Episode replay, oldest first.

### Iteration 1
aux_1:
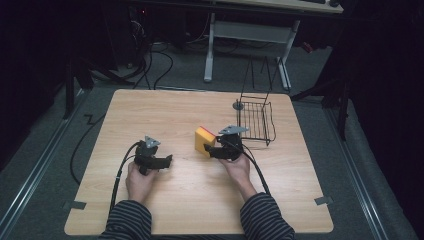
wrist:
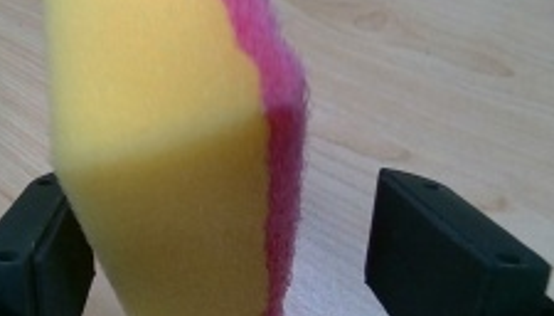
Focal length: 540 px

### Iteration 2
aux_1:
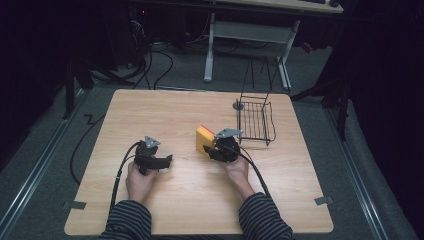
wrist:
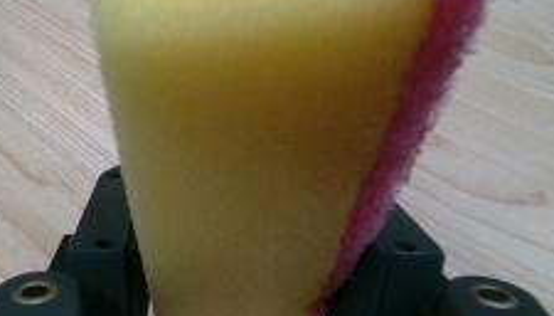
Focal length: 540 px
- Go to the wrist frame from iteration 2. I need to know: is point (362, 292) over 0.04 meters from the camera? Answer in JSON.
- {"estimate": true}
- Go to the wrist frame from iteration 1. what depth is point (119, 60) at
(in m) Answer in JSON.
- {"estimate_m": 0.063}
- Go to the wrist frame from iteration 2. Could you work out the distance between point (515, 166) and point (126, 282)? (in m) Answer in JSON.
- {"estimate_m": 0.143}
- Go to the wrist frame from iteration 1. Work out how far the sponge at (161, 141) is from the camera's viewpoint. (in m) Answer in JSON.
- {"estimate_m": 0.058}
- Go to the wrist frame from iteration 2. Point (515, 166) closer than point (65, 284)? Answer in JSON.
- {"estimate": false}
